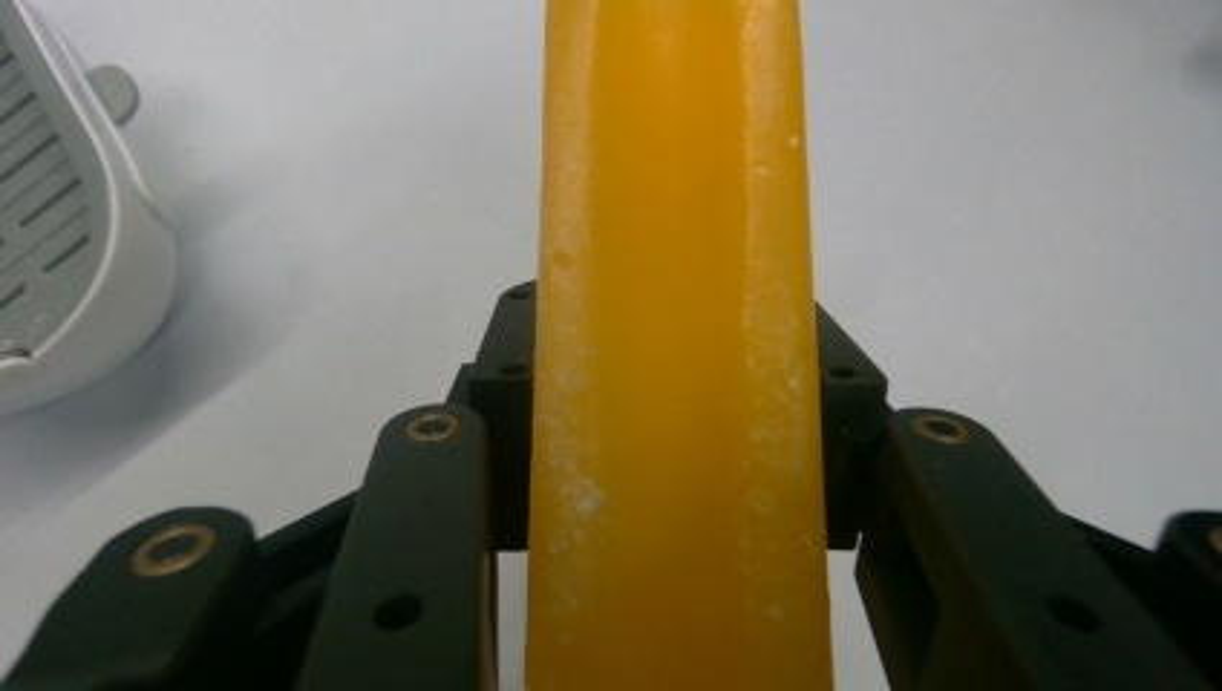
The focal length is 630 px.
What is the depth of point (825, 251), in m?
0.229
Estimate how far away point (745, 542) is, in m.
0.069
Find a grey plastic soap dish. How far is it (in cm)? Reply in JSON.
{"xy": [87, 246], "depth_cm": 16.1}
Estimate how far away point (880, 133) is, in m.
0.248
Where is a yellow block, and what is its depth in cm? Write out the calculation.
Location: (675, 490)
Edge pixels: (537, 345), (814, 345)
Size in pixels = 814 - 537 = 277 px
True size: about 3.3 cm
Distance from the camera = focal length * true size / size in pixels = 630 * 3.3 / 277 = 7.5 cm
